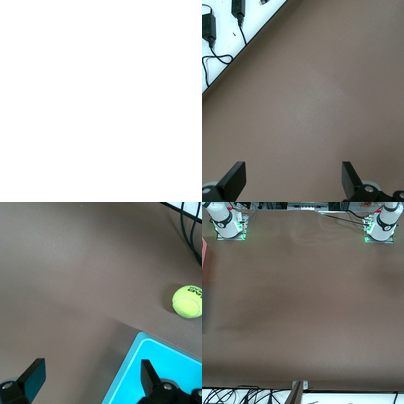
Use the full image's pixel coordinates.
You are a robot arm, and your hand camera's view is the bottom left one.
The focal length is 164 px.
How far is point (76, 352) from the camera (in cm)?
39.3
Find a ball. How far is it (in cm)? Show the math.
Pixel: (189, 301)
Edge pixels: (190, 285), (190, 318)
Apparent span = 318 - 285 = 33 px
Real span ≈ 6.5 cm
Depth = focal length × real span / apparent span = 164 × 6.5 / 33 = 32.3 cm
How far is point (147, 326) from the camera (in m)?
0.38
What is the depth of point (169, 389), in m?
0.10
